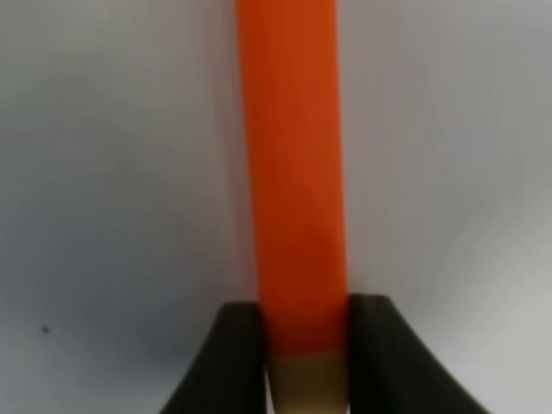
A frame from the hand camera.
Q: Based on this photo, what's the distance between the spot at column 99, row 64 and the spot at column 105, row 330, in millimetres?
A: Somewhere around 44mm.
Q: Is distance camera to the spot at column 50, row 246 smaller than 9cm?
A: no
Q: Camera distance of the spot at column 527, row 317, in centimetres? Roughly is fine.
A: Somewhere near 13cm.
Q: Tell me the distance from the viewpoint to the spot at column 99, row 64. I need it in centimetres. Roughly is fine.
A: About 11cm.
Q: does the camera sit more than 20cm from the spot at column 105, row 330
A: no
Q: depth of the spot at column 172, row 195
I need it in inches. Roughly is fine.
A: Looks like 5in.
